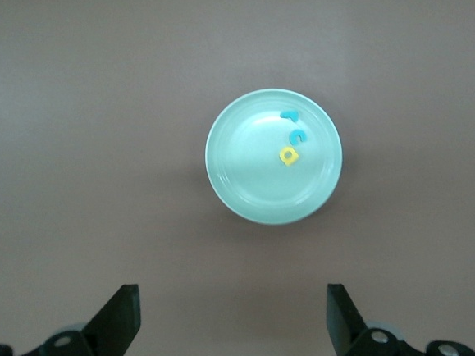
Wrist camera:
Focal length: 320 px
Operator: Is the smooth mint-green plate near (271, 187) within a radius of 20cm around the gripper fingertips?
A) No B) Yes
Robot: A) No
